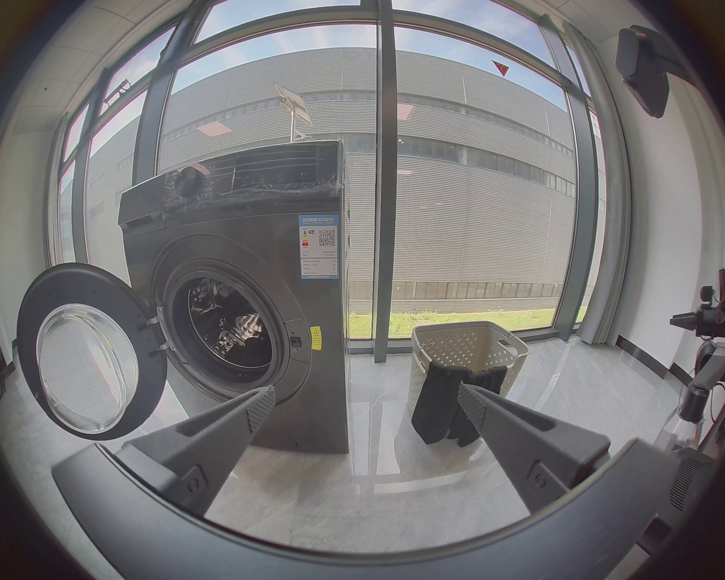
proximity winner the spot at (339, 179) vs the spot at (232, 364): spot at (339, 179)
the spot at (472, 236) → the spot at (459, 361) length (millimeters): 665
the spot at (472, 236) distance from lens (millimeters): 974
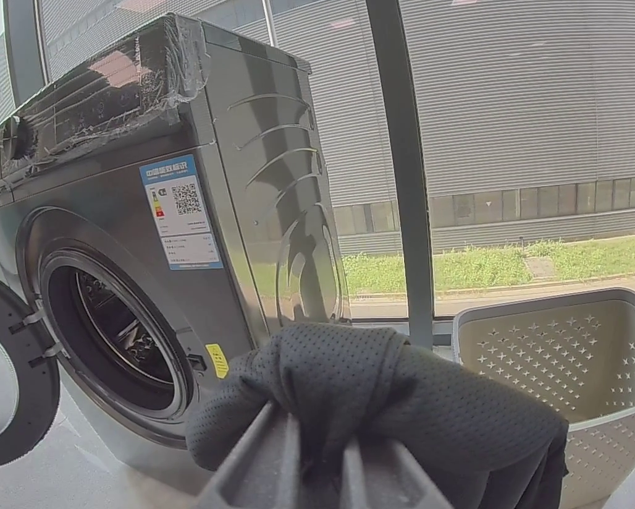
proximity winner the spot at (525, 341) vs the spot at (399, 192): spot at (525, 341)
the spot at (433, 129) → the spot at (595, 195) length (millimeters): 518
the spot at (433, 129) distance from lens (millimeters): 788
